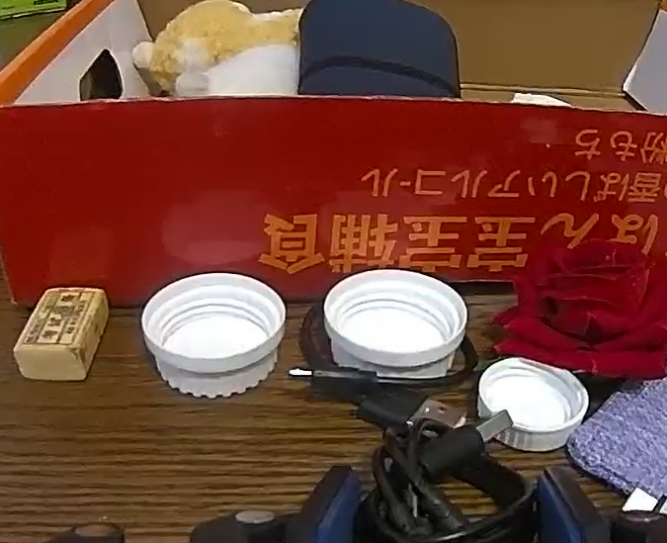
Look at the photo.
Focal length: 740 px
<question>the camera and the surface at (329,241) more than 5.2 in apart? Answer yes or no.</question>
<answer>yes</answer>
<question>the camera and the surface at (509,45) more than 25 in apart? Answer yes or no.</question>
<answer>no</answer>
<question>the camera and the red cardboard box at (358,195) more than 10 in apart? Answer yes or no.</question>
<answer>no</answer>
<question>the camera and the surface at (222,356) more than 20 in apart? Answer yes or no.</question>
<answer>no</answer>
<question>the camera and the dark blue case at (376,43) more than 20 in apart? Answer yes or no.</question>
<answer>no</answer>
<question>the camera and the surface at (567,376) more than 17 in apart? Answer yes or no.</question>
<answer>no</answer>
